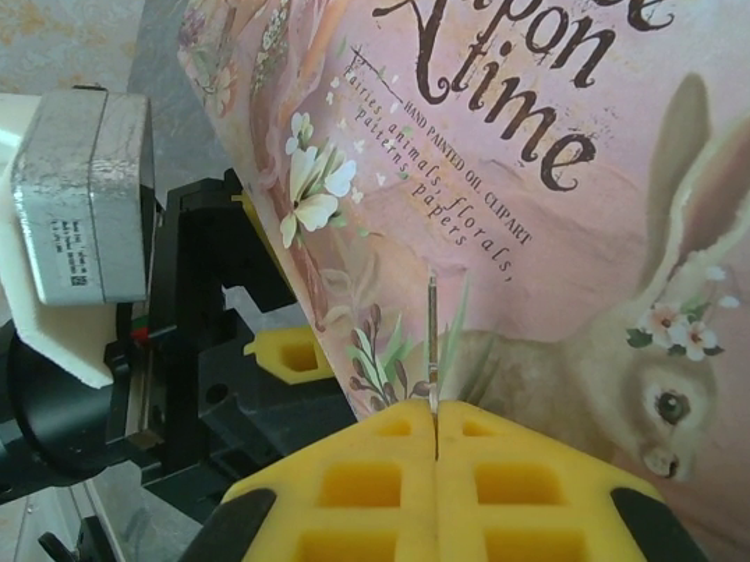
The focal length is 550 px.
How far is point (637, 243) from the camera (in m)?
0.082
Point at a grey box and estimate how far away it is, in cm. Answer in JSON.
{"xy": [82, 165], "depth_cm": 11.6}
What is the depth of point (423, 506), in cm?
6.1
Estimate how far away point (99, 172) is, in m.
0.116
